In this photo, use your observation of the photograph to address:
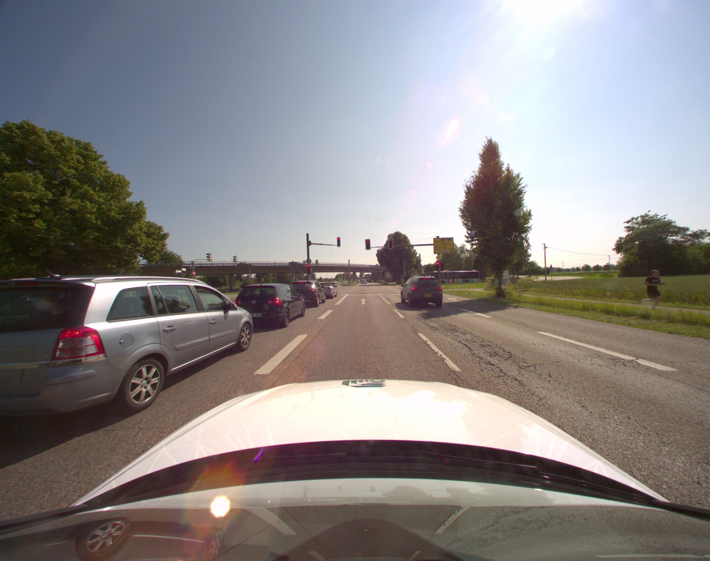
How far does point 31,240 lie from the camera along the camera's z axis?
63.3ft

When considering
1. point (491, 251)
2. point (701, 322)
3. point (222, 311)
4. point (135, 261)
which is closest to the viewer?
point (222, 311)

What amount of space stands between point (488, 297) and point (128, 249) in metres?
29.2

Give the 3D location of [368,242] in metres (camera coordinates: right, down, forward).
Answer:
(1.04, -4.65, 33.88)

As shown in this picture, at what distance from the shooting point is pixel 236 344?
5.64 metres

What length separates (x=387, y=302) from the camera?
17.2 meters

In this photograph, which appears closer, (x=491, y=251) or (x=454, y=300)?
(x=454, y=300)

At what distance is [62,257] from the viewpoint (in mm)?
19722

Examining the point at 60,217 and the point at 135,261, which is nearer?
the point at 60,217

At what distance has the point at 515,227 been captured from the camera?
63.0 ft

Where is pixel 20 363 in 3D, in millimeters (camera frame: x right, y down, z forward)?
(-3216, 793, 2513)

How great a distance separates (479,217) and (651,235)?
43.3m

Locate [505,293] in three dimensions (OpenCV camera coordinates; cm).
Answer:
(1080, 105, 1969)

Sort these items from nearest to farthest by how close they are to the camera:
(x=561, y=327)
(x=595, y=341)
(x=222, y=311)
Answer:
(x=222, y=311) < (x=595, y=341) < (x=561, y=327)

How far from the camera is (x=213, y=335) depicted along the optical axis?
463 cm

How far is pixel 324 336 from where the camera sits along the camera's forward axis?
7.12m

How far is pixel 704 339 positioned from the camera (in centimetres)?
621

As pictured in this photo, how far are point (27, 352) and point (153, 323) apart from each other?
3.37 ft

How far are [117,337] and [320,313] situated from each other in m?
9.34

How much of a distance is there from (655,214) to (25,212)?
96420 millimetres

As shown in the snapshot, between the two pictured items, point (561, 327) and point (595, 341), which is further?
point (561, 327)

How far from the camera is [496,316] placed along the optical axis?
1036 centimetres

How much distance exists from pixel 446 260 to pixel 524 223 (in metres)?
50.7
